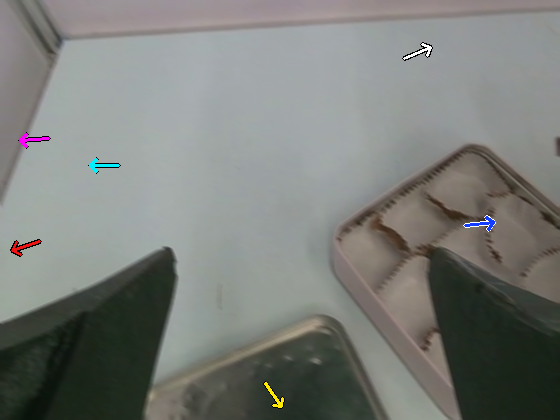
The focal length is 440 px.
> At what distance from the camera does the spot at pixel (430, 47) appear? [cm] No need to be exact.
55 cm.
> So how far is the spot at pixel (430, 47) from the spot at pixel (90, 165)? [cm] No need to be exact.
44 cm.
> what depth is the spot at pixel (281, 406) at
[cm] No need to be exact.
34 cm.
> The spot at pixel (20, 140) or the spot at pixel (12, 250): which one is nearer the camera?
The spot at pixel (12, 250).
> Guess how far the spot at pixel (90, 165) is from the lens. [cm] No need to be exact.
49 cm.
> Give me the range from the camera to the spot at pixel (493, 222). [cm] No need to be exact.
38 cm.
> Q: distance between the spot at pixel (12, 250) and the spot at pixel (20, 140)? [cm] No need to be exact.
17 cm.
